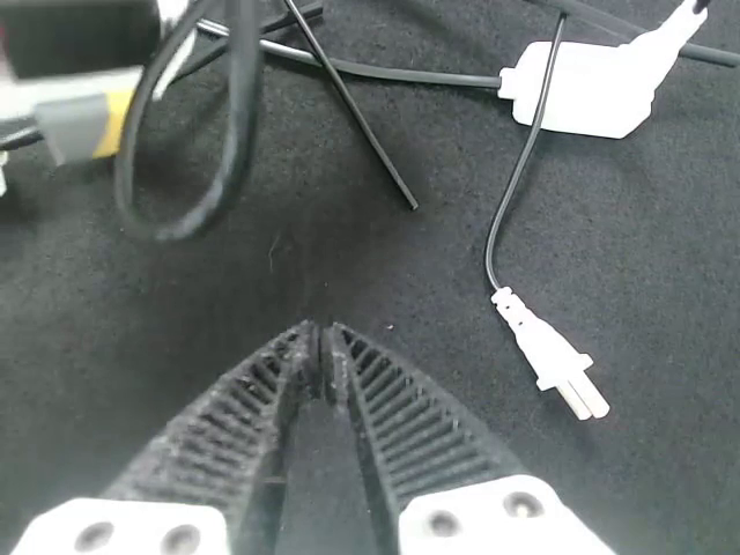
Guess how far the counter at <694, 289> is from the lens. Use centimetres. 20.6 centimetres
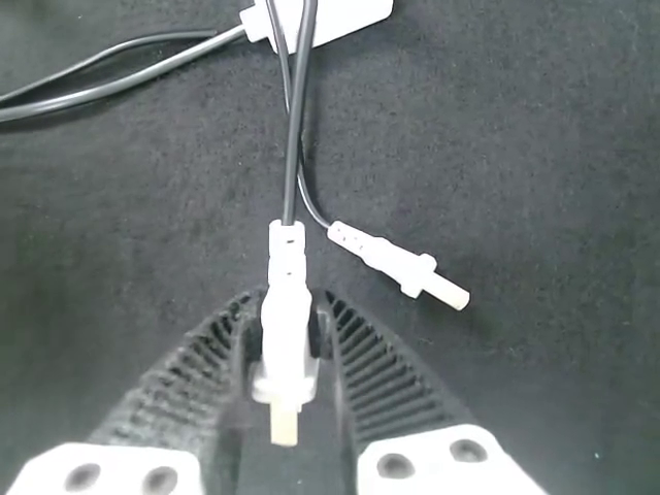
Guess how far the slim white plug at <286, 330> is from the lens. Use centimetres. 11.6 centimetres
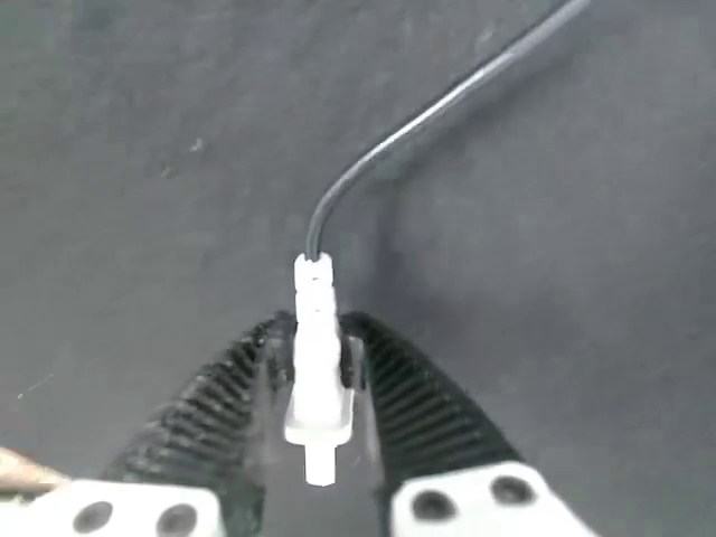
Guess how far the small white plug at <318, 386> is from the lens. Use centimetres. 11.8 centimetres
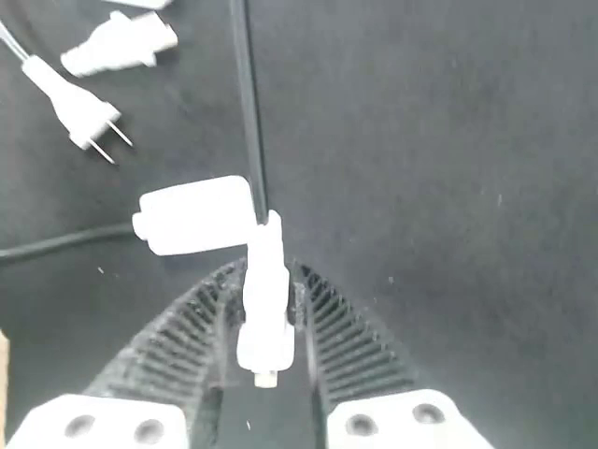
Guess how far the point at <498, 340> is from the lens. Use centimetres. 21.9 centimetres
